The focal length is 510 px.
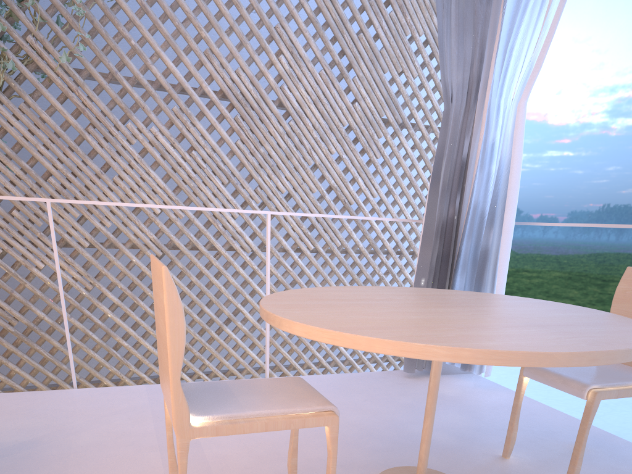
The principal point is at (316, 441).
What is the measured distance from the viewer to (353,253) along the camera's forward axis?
11.0 feet

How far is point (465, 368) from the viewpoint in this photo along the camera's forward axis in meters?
1.56

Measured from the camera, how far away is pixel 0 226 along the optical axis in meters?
2.52

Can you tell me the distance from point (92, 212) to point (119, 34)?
824 mm

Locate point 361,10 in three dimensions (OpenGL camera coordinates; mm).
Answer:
(259, 2453, -2894)

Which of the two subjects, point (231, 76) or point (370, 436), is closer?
point (370, 436)

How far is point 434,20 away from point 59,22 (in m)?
2.10

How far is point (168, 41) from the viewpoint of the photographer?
2501 mm

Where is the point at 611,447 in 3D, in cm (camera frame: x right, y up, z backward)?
(71, -2, -122)

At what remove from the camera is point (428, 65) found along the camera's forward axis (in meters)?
3.13

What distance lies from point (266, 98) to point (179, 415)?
2833mm

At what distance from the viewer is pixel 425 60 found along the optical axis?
312 cm

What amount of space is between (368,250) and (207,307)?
1.20 metres

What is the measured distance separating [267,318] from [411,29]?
10.7ft

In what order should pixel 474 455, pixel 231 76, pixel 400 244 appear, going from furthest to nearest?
1. pixel 400 244
2. pixel 231 76
3. pixel 474 455

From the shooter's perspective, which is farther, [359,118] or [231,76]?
[359,118]

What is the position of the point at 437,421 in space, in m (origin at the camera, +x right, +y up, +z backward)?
(0.32, 0.05, -1.33)

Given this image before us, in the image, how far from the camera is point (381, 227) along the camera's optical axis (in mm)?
4561

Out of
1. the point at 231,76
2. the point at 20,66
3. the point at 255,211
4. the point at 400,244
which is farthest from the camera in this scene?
the point at 400,244

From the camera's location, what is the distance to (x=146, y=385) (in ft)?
4.90

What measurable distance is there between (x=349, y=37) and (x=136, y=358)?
2698 mm

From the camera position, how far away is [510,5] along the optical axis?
1287 millimetres

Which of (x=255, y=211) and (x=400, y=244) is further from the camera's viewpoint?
(x=400, y=244)
